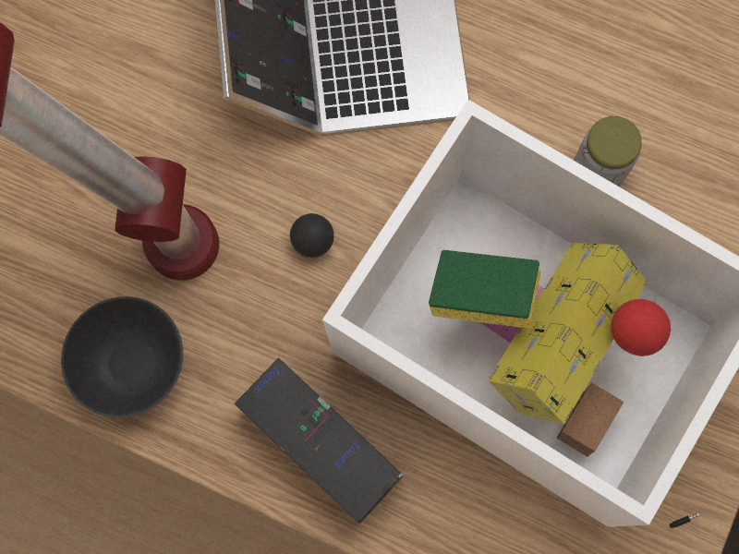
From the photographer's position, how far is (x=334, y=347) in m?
1.32

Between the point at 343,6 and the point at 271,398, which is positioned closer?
the point at 271,398

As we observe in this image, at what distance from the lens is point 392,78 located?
4.790 feet

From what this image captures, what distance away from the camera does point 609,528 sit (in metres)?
1.33

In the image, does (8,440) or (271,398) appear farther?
(8,440)

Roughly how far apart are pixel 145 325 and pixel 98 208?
177 millimetres

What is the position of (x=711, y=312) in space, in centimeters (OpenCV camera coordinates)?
(42.0, 4.4, 133.8)

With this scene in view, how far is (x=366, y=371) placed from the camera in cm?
135.6

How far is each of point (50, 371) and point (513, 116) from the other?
2.261ft

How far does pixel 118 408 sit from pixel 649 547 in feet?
2.20

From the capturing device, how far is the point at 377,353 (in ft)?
3.82

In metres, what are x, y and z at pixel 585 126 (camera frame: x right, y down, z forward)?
(0.287, -0.200, 1.452)

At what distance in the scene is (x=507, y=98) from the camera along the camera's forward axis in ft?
4.80

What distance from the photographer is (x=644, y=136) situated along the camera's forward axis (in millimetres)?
1447

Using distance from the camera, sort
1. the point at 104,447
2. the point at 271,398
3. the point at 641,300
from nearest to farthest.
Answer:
the point at 641,300
the point at 271,398
the point at 104,447

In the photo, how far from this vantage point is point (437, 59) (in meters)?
1.47

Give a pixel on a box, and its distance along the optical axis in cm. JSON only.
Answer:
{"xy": [567, 331], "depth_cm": 120.4}

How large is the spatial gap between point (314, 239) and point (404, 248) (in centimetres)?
11.7

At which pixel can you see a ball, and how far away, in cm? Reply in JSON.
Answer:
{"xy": [311, 235], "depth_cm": 136.6}
